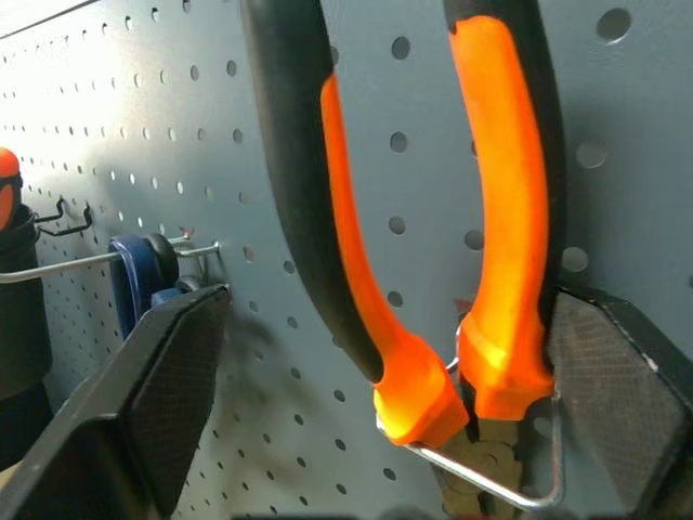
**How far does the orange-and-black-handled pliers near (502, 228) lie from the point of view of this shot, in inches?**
Approximately 3.2 inches.

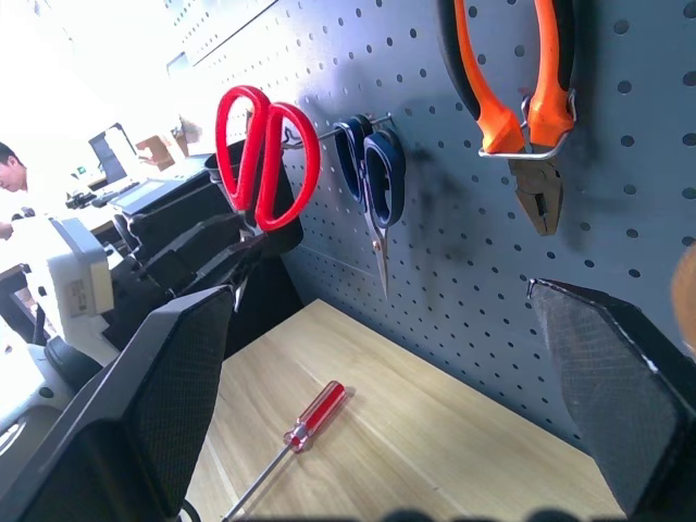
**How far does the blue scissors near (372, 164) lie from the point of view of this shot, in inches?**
Approximately 11.9 inches.

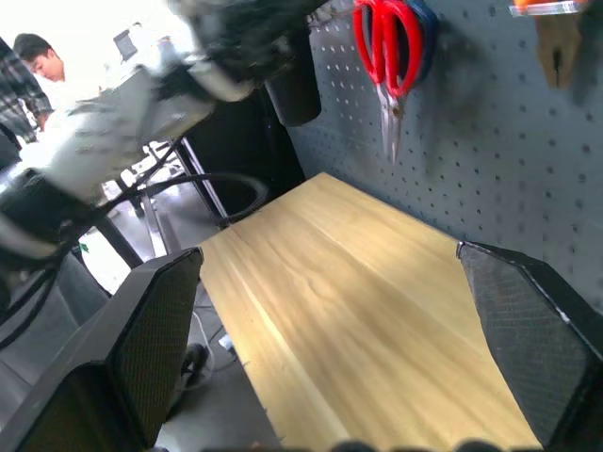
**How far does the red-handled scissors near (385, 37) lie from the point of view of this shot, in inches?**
Approximately 12.3 inches.

